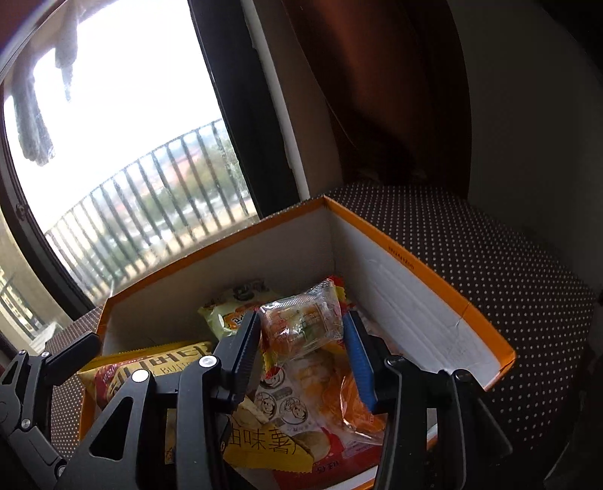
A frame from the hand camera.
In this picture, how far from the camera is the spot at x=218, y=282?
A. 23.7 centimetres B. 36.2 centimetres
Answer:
A.
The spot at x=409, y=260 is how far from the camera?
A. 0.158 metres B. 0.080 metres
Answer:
A.
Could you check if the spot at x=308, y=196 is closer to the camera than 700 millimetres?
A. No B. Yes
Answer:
B.
